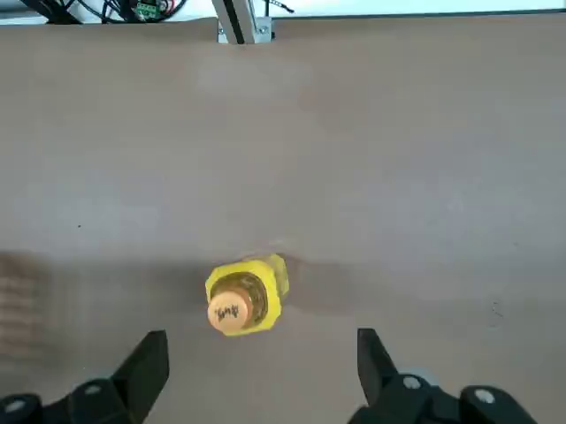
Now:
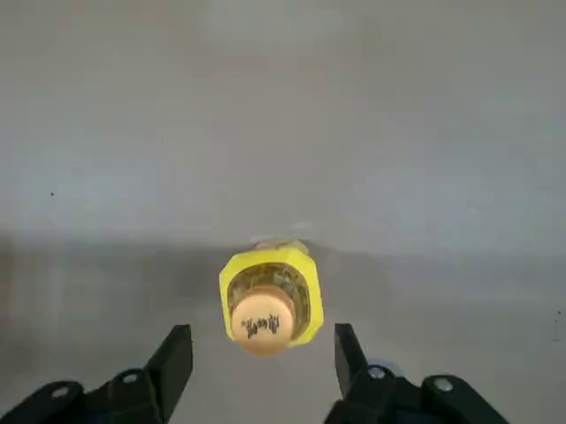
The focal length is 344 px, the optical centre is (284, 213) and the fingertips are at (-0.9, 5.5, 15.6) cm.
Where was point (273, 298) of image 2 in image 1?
[235, 294]
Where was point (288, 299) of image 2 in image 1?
[247, 295]
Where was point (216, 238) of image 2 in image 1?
[209, 254]
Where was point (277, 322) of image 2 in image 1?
[237, 310]
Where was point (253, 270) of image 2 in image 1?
[227, 278]
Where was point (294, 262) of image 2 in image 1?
[256, 271]
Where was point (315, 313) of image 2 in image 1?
[272, 305]
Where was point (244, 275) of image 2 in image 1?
[221, 281]
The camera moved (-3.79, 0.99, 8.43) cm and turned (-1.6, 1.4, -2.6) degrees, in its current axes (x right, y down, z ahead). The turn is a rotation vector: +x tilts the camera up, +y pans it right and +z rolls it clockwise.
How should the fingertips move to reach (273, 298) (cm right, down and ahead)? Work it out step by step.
Same point in image 1: (235, 294)
Lens distortion: small
Without the rotation = (235, 294) rotated by (1.6, -1.4, 2.6) degrees = (223, 282)
Shift in x = 223 - 273 = -50 px
Pixels from centre = 223 - 284 = -61 px
Depth = (focal length * move right - pixels from centre * move ahead) / shift = (344 * (-3.79) - (-61) * 8.43) / (-50) = (-1303.76 - (-514.23)) / (-50) = -789.53 / (-50) = 15.8 cm
Right of the camera = (x - centre x) * depth / focal length = (273 - 284) * 15.8 / 344 = -0.5 cm
Down from the camera = (y - centre y) * depth / focal length = (298 - 213) * 15.8 / 344 = 3.9 cm
Offset = (right, down, depth) - fingertips = (-0.5, 3.9, 15.8) - (-0.9, 5.5, 15.6) = (0.4, -1.6, 0.2) cm
Between the fingers? maybe
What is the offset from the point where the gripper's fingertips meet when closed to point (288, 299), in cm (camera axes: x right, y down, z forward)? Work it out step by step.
Same point in image 1: (247, 295)
Lens distortion: small
Without the rotation = (247, 295) rotated by (1.6, -1.4, 2.6) degrees = (235, 283)
Shift in x = 235 - 288 = -53 px
Pixels from centre = 235 - 284 = -49 px
Depth = (focal length * move right - pixels from centre * move ahead) / shift = (344 * (-3.79) - (-49) * 8.43) / (-53) = (-1303.76 - (-413.07)) / (-53) = -890.69 / (-53) = 16.8 cm
Right of the camera = (x - centre x) * depth / focal length = (288 - 284) * 16.8 / 344 = 0.2 cm
Down from the camera = (y - centre y) * depth / focal length = (299 - 213) * 16.8 / 344 = 4.2 cm
Offset = (right, down, depth) - fingertips = (0.2, 4.2, 16.8) - (-0.9, 5.5, 15.6) = (1.1, -1.3, 1.2) cm
Between the fingers? maybe
